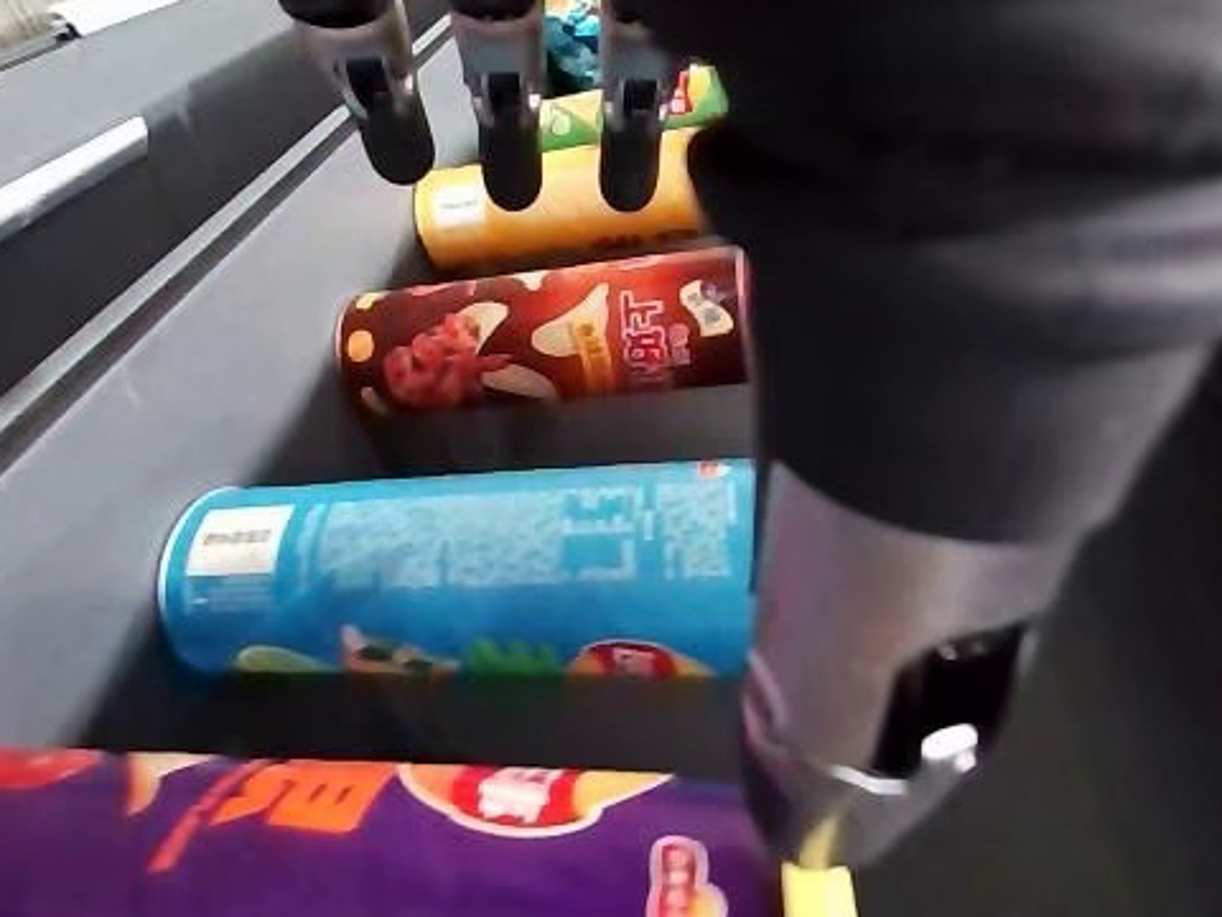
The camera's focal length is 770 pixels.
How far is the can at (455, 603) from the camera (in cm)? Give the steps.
Real span: about 5.5 cm
Edges: (455, 477), (455, 673)
Span in the image = 673 - 477 = 196 px
Depth = focal length * real span / span in the image = 770 * 5.5 / 196 = 21.6 cm
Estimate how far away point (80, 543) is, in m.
0.21
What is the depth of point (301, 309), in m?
0.32
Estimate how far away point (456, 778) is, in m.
0.13
